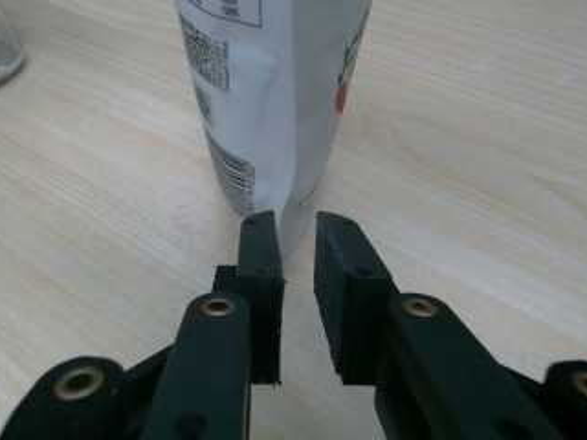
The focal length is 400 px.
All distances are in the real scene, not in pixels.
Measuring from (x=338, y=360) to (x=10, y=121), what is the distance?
20.2 cm

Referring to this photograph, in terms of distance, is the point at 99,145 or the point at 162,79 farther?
the point at 162,79

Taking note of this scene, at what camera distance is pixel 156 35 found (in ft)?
0.774

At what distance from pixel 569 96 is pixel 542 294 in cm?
12.5

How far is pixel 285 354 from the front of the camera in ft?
0.448

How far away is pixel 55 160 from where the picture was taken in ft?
0.583

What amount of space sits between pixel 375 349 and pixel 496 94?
0.625ft

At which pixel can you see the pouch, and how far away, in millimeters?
(277, 110), 104 millimeters

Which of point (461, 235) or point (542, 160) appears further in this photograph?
point (542, 160)

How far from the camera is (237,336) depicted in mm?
65

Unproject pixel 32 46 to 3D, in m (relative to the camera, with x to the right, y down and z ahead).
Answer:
(-0.156, -0.104, 0.224)

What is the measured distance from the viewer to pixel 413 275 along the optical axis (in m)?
0.157

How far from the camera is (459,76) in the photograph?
0.743ft

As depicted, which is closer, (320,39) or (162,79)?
(320,39)

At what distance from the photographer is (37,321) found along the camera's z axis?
136 millimetres

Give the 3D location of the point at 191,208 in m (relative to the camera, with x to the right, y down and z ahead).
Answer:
(-0.044, -0.005, 0.168)

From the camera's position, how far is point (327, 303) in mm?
89

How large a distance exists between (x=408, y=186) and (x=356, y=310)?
0.115 m
